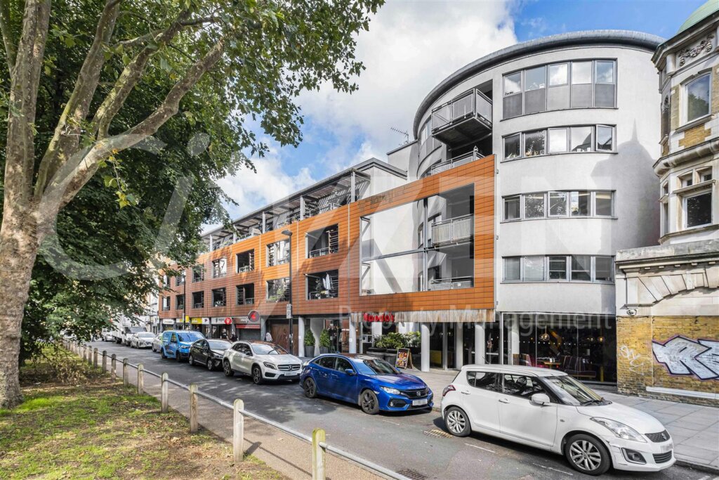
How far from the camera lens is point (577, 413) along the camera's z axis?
22.7 feet

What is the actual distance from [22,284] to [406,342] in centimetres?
1652

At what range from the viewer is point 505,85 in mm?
18750

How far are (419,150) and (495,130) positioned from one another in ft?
23.9

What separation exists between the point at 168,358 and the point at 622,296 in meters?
23.2

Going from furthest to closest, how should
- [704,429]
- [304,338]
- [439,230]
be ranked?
[304,338], [439,230], [704,429]

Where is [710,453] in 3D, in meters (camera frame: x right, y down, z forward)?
(6.52, 3.96, 7.73)

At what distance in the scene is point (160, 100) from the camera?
41.6 ft

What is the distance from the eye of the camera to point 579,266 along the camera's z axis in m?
16.2

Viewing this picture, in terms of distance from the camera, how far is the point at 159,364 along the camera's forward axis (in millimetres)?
21844

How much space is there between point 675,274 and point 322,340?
61.4 feet

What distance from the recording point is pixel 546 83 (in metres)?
17.7

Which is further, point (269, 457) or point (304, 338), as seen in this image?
point (304, 338)

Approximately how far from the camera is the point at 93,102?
12.1 meters

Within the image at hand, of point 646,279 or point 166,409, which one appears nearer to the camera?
point 166,409

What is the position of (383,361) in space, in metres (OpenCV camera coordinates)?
(0.71, 3.58, 12.28)

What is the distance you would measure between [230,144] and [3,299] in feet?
24.7

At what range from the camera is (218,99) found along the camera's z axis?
41.4 ft

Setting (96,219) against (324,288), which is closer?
(96,219)

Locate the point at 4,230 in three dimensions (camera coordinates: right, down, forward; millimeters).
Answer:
(-6954, -179, 8164)

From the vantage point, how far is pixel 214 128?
1330cm

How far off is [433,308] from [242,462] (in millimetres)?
13171

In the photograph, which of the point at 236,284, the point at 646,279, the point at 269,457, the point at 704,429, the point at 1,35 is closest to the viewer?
the point at 269,457
